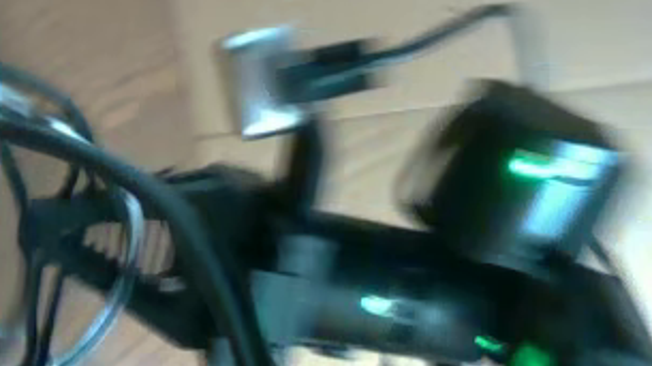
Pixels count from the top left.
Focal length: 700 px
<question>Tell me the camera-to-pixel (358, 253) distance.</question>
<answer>approx. 28.9 cm</answer>
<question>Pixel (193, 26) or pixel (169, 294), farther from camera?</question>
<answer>pixel (193, 26)</answer>
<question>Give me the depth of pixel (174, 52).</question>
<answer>approx. 92.9 cm</answer>
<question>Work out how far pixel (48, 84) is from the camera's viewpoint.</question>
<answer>approx. 60.6 cm</answer>
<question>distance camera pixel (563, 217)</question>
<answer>approx. 28.0 cm</answer>
